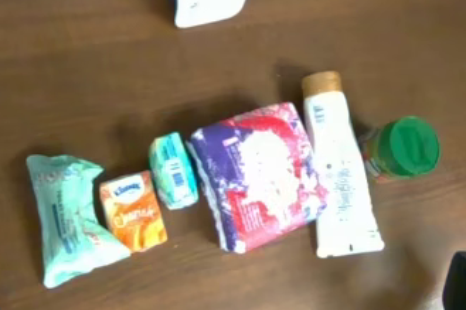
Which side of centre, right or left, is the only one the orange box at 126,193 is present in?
left

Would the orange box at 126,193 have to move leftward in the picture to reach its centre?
no

